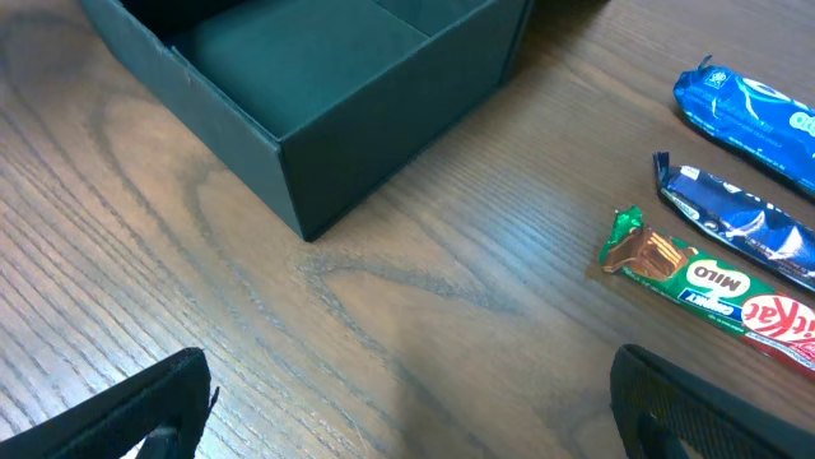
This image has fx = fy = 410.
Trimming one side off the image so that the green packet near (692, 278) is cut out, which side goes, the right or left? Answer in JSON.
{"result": "right"}

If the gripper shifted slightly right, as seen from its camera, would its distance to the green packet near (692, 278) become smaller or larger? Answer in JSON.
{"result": "smaller"}

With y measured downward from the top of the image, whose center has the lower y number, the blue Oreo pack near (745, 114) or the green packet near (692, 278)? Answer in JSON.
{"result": "the blue Oreo pack"}

